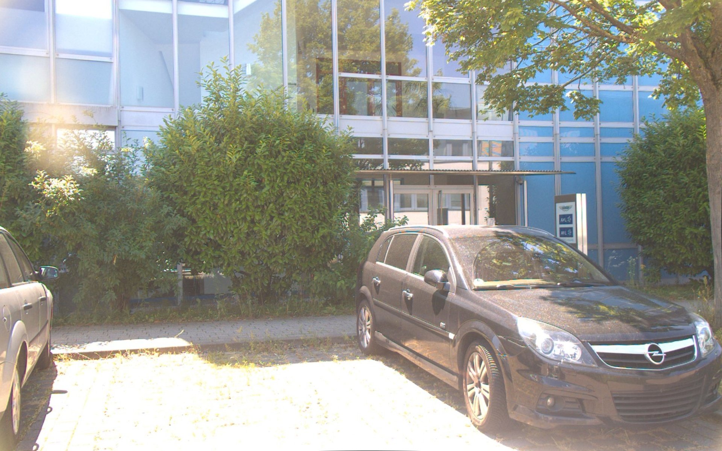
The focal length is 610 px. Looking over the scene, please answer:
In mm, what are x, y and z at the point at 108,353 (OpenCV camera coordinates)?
(-2944, 1435, 6919)

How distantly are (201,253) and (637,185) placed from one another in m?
9.82

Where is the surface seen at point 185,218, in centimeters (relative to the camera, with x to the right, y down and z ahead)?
(-278, -4, 928)

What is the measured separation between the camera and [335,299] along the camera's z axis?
10.8 m

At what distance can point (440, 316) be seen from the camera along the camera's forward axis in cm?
519

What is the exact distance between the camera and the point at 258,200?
9360mm

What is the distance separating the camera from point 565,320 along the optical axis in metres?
4.05

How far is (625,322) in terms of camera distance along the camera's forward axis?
4162mm

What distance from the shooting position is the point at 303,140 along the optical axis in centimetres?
1030

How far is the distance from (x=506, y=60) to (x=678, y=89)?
9.17 ft

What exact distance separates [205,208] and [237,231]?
22.8 inches

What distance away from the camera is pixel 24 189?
27.5ft

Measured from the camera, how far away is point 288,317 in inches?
376

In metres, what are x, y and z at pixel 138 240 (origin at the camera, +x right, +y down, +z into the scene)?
(-3.31, 0.26, 8.80)

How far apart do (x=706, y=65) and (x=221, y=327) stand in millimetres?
7258

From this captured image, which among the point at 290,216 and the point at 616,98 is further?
the point at 616,98

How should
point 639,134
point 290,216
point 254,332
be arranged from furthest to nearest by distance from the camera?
1. point 639,134
2. point 290,216
3. point 254,332

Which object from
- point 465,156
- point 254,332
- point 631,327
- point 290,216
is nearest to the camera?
point 631,327

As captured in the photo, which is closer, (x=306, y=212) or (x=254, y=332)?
(x=254, y=332)

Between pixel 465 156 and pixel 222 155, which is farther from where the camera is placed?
pixel 465 156

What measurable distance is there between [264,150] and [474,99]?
757cm

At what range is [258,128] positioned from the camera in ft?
32.6

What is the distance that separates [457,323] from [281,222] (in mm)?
5204
